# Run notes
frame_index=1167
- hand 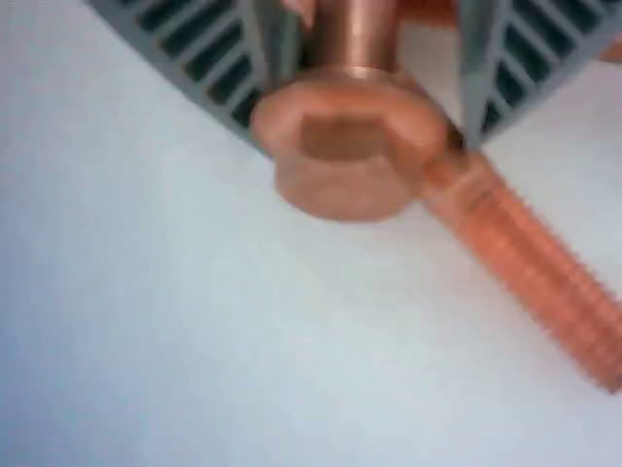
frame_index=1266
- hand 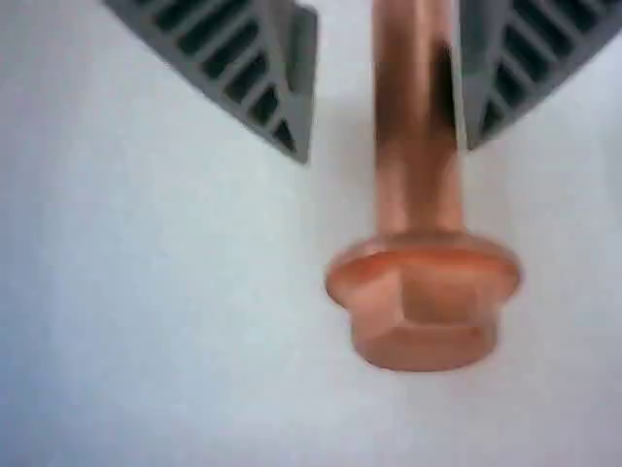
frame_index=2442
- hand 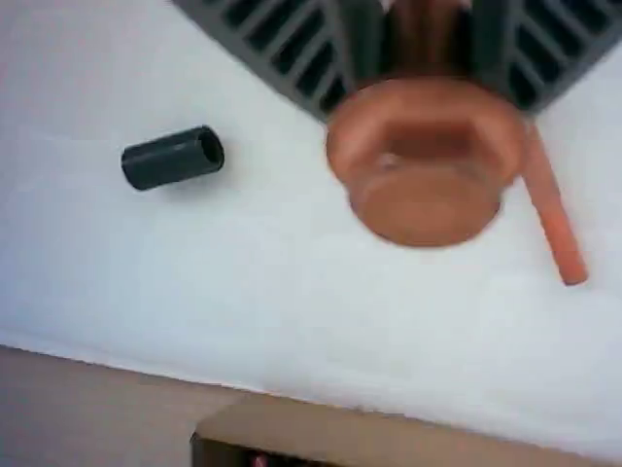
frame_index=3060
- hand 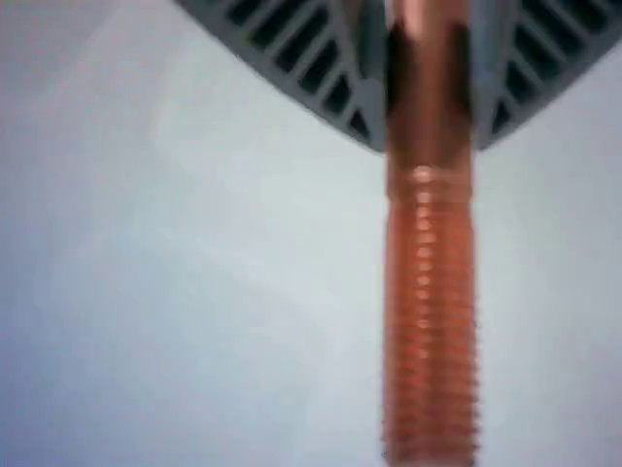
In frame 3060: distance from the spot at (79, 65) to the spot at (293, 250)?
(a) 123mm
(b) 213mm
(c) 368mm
a
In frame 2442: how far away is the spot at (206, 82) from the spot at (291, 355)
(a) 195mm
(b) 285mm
a
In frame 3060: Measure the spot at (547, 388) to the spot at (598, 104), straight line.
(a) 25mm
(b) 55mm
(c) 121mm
c
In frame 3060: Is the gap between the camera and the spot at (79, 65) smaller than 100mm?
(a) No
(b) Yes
a
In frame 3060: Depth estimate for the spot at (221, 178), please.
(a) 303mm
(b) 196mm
b
